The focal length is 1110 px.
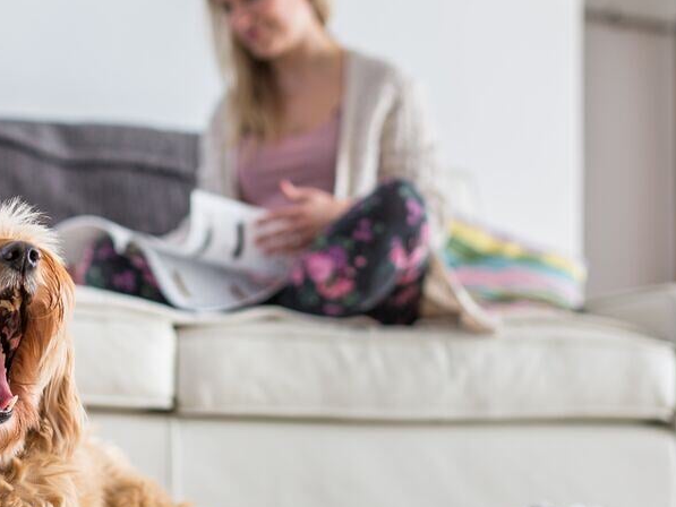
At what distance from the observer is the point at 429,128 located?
2694 millimetres

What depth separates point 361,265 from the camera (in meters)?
2.22

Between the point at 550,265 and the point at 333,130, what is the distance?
72 cm

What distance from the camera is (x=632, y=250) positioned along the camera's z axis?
6.23 m

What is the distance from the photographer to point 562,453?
234cm

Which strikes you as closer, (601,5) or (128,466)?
(128,466)

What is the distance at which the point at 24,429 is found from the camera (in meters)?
1.21

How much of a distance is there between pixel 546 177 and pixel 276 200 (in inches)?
67.1

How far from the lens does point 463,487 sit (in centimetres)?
225

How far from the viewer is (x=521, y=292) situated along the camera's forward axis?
2.87 metres

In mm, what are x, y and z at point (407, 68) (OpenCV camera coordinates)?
(240, -648, 3913)

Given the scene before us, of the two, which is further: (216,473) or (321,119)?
(321,119)

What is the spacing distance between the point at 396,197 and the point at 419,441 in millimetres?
494

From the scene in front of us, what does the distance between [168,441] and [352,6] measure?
2218 mm

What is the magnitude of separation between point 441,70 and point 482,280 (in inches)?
50.4

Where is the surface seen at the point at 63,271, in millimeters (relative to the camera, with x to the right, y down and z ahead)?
(-301, 19, 1199)

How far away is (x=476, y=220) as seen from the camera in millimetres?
3089

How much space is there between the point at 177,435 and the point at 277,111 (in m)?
1.03

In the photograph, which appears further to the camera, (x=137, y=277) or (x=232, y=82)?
(x=232, y=82)

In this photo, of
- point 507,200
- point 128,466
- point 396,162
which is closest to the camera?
point 128,466

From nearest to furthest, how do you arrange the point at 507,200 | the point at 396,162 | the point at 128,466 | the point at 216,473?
the point at 128,466
the point at 216,473
the point at 396,162
the point at 507,200

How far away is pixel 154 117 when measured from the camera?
3.52 m

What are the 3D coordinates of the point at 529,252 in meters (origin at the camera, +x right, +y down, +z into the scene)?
(0.50, 0.00, 2.96)
